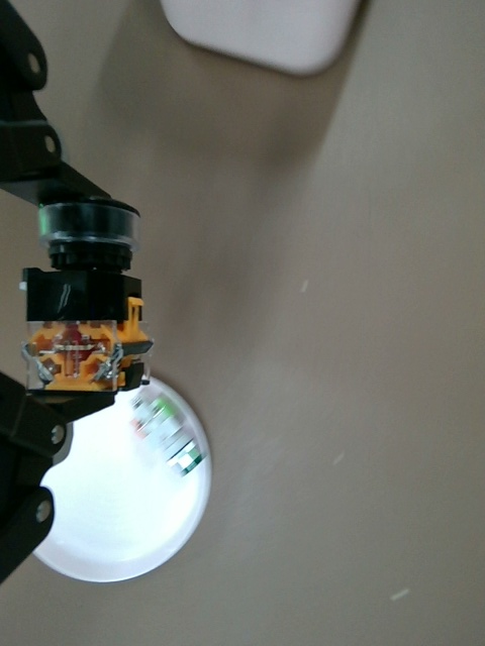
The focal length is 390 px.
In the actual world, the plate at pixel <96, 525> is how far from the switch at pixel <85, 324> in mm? Around 306 mm, point to point.
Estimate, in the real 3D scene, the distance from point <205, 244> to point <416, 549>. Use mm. It comes to 351 mm.
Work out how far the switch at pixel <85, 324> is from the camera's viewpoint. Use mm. Around 130 mm.
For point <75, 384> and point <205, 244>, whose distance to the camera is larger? Point <205, 244> is further.
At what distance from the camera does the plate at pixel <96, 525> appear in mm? Somewhere near 359 mm.
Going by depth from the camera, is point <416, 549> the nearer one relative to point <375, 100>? yes
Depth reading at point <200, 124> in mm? The depth is 415 mm.
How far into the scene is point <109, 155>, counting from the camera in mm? I'd say 413 mm.
